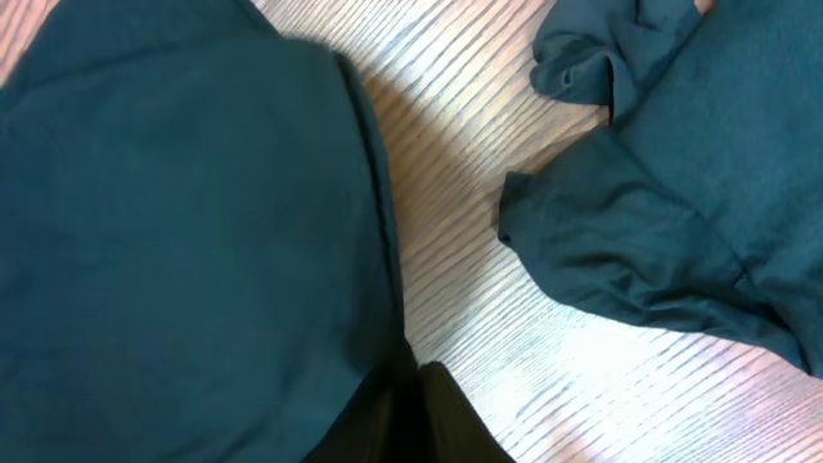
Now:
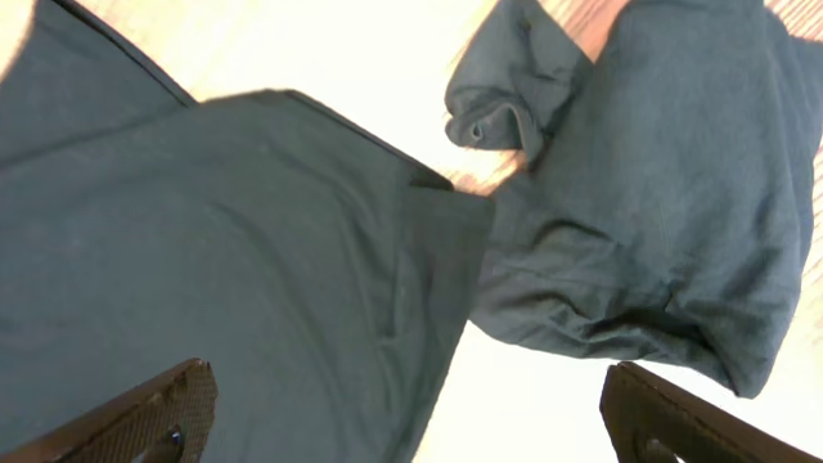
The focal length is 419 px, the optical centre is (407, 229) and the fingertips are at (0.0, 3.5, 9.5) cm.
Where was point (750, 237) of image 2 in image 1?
out of view
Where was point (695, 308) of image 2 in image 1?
[771, 285]
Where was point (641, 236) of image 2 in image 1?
[725, 205]
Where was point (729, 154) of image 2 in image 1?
out of view
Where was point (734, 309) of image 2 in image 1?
[818, 289]
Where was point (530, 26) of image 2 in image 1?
out of view
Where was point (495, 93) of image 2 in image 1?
[589, 41]
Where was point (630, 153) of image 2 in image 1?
[733, 114]
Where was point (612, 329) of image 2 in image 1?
[677, 299]
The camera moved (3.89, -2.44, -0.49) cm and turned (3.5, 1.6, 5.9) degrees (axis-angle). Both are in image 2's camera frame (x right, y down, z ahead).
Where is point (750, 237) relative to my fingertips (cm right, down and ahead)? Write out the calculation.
Match in image 1: out of view, so can't triangulate
Depth ≈ 25.5 cm
Right of the camera ≈ 21.1 cm
Down from the camera ≈ 0.5 cm
Offset = (right, down, depth) − fingertips = (21.1, 0.5, 25.5) − (0.0, 3.5, 9.5) = (21.1, -3.0, 16.0) cm
Is that point where the fingertips would close? no
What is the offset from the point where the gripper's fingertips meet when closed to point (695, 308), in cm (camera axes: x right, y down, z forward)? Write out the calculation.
Match in image 1: (771, 285)
Lens distortion: small
Corrected for the turn = (771, 285) rotated by (-3.5, -1.6, -5.9) degrees = (758, 273)
Parallax in x = 758 − 695 = 63 px
Pixels from centre = 758 − 407 = 351 px
Depth = (focal length × move right − pixels from centre × move ahead) ÷ parallax = (419 × 3.89 − 351 × (-0.49)) ÷ 63 = (1629.91 − (-171.99)) ÷ 63 = 1801.9 ÷ 63 = 28.6 cm
Right of the camera ≈ 19.9 cm
Down from the camera ≈ 5.4 cm
Offset = (right, down, depth) − fingertips = (19.9, 5.4, 28.6) − (0.0, 3.5, 9.5) = (19.9, 1.9, 19.1) cm
Is that point where the fingertips would close? no
